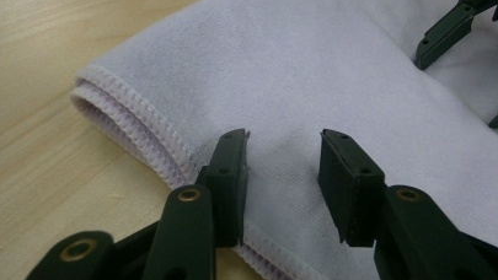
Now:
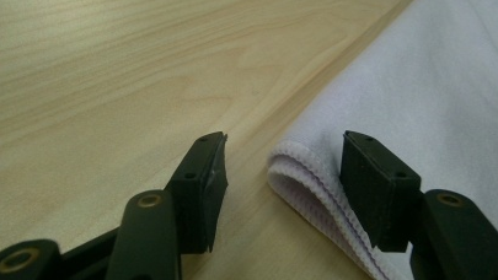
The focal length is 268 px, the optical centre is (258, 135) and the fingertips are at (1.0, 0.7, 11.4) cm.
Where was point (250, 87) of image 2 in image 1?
[149, 25]
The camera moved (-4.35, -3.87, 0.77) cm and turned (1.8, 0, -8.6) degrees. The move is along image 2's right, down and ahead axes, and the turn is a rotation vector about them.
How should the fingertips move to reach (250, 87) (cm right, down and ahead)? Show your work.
Same point in image 1: (149, 25)
Lens distortion: small
Without the rotation = (149, 25) rotated by (-1.8, 0, 8.6) degrees = (167, 20)
Disparity in x = 167 − 250 = -83 px
Pixels from centre = 167 − 258 = -91 px
Depth = (focal length × move right − pixels from centre × move ahead) / disparity = (268 × (-4.35) − (-91) × 0.77) / (-83) = (-1165.8 − (-70.07)) / (-83) = -1095.73 / (-83) = 13.2 cm
Right of the camera = (x − centre x) × depth / focal length = (250 − 258) × 13.2 / 268 = -0.4 cm
Down from the camera = (y − centre y) × depth / focal length = (87 − 135) × 13.2 / 268 = -2.4 cm
From the fingertips = (right, down, depth) − fingertips = (-0.4, -2.4, 13.2) − (1.0, 0.7, 11.4) = (-1.4, -3.1, 1.8) cm
If I closed now, would that point be between the fingertips? no
